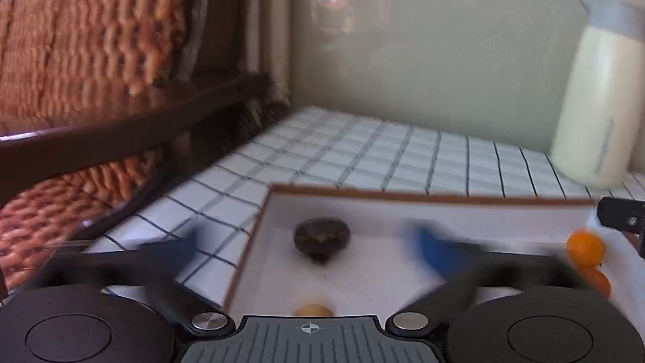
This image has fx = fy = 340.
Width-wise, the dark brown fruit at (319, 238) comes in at 3.8 cm.
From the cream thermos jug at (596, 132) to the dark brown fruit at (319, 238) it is 39.2 cm.
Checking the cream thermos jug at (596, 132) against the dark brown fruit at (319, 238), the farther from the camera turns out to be the cream thermos jug.
